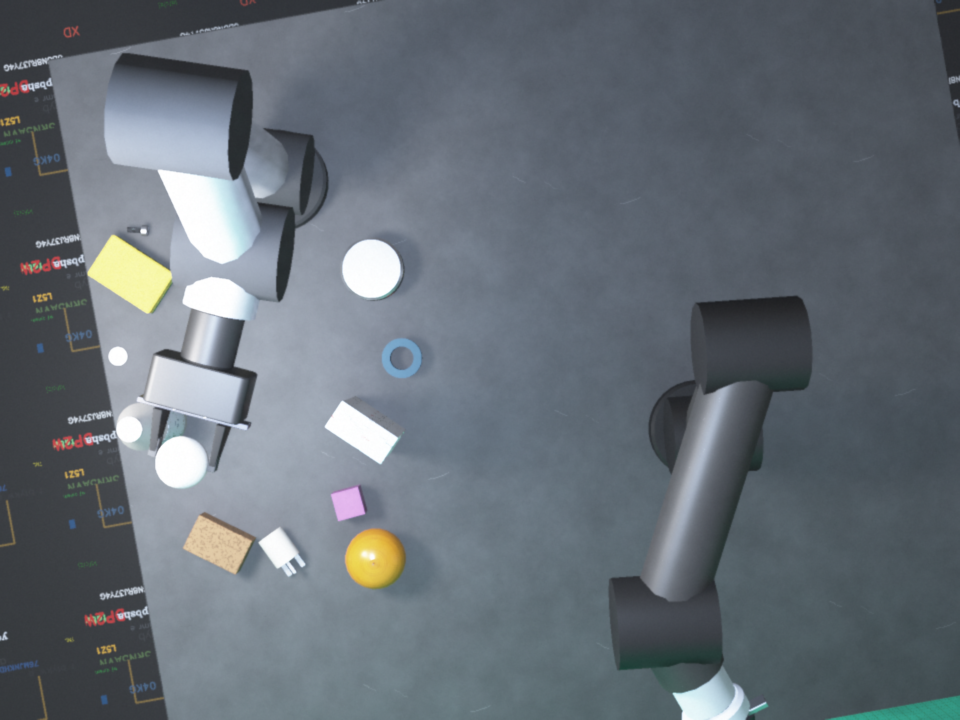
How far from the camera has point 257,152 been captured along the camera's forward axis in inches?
55.52

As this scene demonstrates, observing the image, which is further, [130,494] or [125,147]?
[130,494]

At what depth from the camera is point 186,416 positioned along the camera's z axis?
180.9cm

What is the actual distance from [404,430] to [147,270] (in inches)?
16.08

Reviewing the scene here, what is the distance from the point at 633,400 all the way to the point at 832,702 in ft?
1.630

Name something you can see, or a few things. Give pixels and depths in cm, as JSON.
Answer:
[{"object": "charger", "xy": [281, 550], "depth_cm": 177.9}, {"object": "box", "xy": [365, 428], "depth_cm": 163.0}]

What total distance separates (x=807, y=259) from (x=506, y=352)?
16.98 inches

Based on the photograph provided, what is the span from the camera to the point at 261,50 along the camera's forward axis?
1.807m

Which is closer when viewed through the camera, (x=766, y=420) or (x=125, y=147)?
(x=125, y=147)

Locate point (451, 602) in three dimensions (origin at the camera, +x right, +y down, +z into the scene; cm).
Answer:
(-3.9, 33.3, 181.2)

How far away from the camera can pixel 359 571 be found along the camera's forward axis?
5.716 feet

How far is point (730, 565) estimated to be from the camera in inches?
71.33

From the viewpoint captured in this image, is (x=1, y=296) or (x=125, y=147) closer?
(x=125, y=147)

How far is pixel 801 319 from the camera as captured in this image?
4.503 ft

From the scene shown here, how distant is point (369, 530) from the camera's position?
1767 millimetres

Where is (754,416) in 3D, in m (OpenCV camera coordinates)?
(0.289, 0.060, 1.391)

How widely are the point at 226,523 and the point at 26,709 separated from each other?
103.9 centimetres

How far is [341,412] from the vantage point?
1.630m
